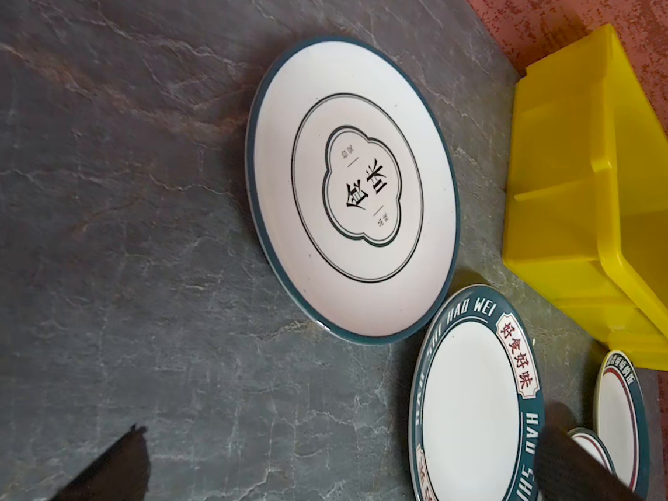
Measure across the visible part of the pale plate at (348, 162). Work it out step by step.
Physical size ≈ 17.7 cm
Edges: (318, 38), (386, 343)
Size in pixels = √((386 − 318)² + (343 − 38)²) = 312 px
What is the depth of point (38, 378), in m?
0.143
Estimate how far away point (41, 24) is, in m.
0.160
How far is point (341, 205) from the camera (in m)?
0.247
